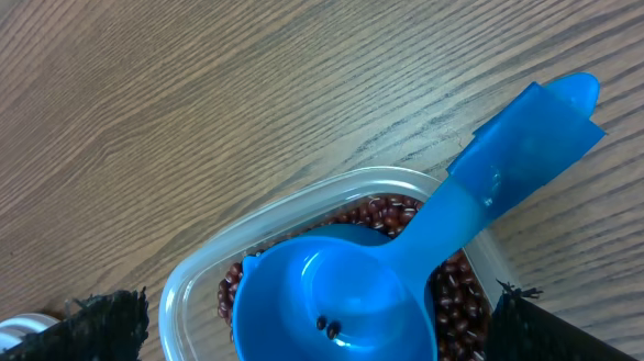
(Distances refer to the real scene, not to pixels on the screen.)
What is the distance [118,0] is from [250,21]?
4.79 inches

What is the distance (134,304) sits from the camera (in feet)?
0.29

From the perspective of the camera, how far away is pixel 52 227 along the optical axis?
308 millimetres

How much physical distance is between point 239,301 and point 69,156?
9.35 inches

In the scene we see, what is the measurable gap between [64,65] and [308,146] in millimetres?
232

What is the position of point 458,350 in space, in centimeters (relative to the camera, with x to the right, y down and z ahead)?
(5.8, 7.2, 14.9)

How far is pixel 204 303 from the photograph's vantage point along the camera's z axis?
19.0cm

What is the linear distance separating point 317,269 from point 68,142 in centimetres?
25.1

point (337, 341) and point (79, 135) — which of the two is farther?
point (79, 135)

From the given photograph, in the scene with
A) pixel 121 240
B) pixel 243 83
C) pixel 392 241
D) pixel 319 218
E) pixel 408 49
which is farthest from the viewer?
pixel 121 240

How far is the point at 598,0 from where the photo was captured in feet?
0.56

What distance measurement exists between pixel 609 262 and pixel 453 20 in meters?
0.15

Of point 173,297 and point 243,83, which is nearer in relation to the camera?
point 173,297

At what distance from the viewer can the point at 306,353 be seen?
0.18 metres

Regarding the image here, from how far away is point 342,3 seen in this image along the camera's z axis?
214 mm

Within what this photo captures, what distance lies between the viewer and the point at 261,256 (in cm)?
14.8

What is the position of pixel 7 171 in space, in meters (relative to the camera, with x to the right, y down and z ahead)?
(-0.291, -0.008, 0.326)

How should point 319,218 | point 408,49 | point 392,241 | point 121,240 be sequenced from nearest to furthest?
point 392,241, point 319,218, point 408,49, point 121,240

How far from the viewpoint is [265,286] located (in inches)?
6.50

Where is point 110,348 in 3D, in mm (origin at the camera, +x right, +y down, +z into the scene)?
(-48, 38, 80)

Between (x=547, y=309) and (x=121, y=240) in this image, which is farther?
(x=121, y=240)

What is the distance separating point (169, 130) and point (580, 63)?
10.05 inches

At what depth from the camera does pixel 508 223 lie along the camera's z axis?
0.19 metres
